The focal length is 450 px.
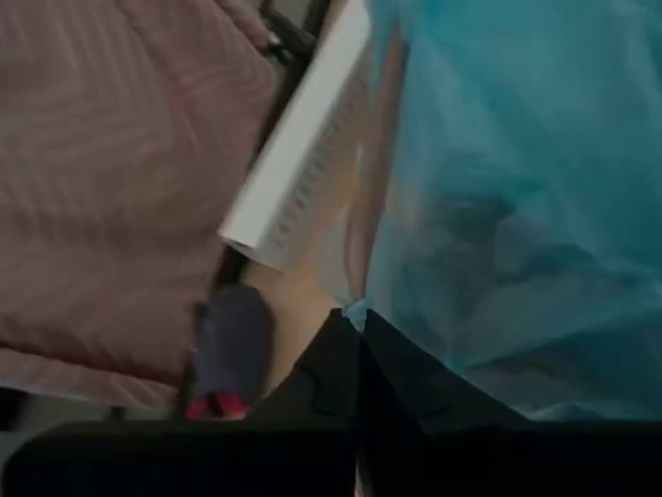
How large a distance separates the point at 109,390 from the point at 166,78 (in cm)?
75.4

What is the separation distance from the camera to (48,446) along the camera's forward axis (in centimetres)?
3.4

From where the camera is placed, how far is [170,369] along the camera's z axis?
3.566 feet

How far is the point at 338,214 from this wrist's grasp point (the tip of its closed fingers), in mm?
325

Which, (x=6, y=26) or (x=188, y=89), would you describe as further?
(x=188, y=89)

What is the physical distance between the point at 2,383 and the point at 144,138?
1.933 ft

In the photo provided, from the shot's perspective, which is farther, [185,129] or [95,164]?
[185,129]

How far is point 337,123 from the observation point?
0.44 m

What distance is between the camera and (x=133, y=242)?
1033 mm

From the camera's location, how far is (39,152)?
848 mm

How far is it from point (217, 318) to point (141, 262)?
779 mm

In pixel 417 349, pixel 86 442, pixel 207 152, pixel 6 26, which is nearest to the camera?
pixel 86 442

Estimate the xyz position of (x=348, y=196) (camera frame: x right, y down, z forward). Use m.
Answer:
(0.016, -0.050, 0.434)

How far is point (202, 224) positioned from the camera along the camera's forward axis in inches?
47.44

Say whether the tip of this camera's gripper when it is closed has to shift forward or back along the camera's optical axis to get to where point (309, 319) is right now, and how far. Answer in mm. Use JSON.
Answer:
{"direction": "forward", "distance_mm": 287}

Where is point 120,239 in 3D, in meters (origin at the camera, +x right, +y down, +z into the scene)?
(-0.483, -0.021, 1.004)

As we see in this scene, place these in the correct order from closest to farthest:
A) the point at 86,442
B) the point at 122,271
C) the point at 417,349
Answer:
the point at 86,442 < the point at 417,349 < the point at 122,271

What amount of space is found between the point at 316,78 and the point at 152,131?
2.441 ft

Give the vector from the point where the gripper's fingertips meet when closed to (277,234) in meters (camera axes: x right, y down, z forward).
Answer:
(-0.055, -0.033, 0.303)

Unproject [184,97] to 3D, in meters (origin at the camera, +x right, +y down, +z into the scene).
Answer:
(-0.387, -0.398, 1.161)

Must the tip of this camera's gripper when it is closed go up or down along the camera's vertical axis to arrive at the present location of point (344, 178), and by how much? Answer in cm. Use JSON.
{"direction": "up", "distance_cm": 8.9}

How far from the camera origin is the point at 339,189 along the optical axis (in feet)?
1.45

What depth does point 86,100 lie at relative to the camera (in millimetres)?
928

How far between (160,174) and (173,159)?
0.186 feet

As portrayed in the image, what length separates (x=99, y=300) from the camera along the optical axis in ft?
3.06

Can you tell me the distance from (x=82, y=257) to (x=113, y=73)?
41.4 cm

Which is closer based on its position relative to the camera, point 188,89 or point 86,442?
point 86,442
